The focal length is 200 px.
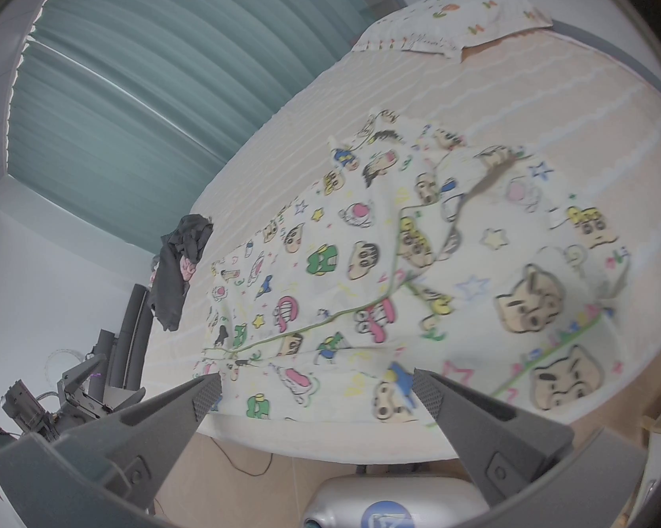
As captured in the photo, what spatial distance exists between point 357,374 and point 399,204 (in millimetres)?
185

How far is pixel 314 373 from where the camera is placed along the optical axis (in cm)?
19.5

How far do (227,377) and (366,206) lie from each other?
12.89 inches

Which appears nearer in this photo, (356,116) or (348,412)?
(348,412)

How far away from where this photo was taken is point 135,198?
1433 millimetres

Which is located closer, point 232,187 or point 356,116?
point 356,116

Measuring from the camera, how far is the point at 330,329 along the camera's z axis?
0.208 metres

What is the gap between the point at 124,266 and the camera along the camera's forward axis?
170.1 centimetres

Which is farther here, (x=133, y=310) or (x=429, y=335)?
(x=133, y=310)

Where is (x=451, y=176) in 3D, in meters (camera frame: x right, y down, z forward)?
(0.125, -0.090, 0.188)

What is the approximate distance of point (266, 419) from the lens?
212mm

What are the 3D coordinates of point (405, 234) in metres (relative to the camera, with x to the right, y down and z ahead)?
(0.075, -0.030, 0.201)

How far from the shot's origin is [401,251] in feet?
0.646

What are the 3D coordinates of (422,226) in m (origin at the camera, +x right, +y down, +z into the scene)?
(0.093, -0.038, 0.197)

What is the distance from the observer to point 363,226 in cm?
25.5

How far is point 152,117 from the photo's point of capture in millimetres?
1002

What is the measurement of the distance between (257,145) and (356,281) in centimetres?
94.3

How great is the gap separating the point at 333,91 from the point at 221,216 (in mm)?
608

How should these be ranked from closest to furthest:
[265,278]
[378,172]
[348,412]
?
1. [348,412]
2. [378,172]
3. [265,278]

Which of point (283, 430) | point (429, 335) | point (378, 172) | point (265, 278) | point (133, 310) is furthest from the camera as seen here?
point (133, 310)

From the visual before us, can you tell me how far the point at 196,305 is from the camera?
0.501 m

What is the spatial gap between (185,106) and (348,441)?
6.289 feet
